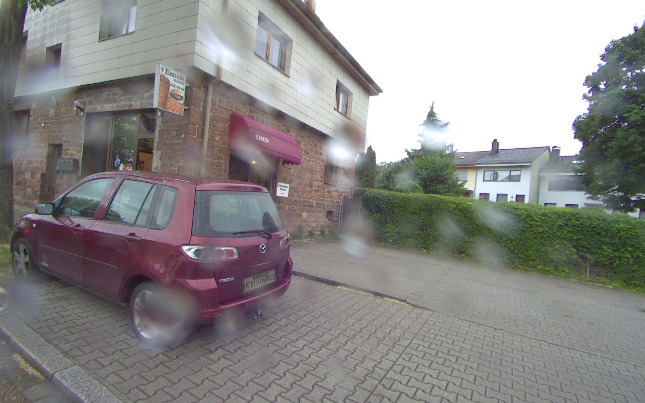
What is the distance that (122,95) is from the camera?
873cm

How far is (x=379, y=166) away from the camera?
55445 millimetres

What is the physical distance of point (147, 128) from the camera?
27.7 feet

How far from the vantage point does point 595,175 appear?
2416 cm

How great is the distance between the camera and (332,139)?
43.8 feet

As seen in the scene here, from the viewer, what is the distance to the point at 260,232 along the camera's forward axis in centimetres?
327

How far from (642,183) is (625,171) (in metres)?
4.17

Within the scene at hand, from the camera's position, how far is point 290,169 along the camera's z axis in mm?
10994

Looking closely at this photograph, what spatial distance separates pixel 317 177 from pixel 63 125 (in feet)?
27.0

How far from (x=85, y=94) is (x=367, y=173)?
32316 millimetres

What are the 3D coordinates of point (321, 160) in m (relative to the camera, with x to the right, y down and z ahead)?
(-0.09, -1.83, 12.69)

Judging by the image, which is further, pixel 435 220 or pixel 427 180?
pixel 427 180

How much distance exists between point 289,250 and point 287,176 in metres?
7.19

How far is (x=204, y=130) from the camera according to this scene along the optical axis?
7.72 m

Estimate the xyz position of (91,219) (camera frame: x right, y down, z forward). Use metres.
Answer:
(-2.36, 0.08, 3.38)

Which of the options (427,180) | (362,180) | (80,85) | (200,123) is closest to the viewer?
(200,123)

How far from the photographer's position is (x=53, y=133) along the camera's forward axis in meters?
10.5

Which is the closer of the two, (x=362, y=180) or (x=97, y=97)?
(x=97, y=97)

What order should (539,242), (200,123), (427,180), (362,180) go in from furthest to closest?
(362,180) > (427,180) > (539,242) > (200,123)

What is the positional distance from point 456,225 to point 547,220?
107 inches

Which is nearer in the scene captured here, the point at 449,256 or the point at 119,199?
the point at 119,199

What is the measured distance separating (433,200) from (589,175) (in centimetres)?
2031

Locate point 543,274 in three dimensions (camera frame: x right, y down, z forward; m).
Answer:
(6.85, 1.93, 10.34)
